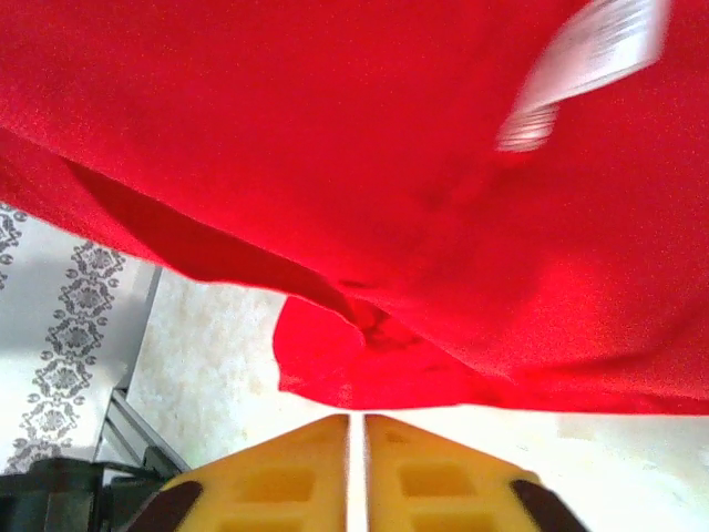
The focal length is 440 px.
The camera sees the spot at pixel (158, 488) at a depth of 397 millimeters.
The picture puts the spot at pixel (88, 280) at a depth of 634 millimeters.
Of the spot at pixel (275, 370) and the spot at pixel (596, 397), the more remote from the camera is the spot at pixel (275, 370).
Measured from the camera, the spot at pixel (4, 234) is 571 millimeters away.
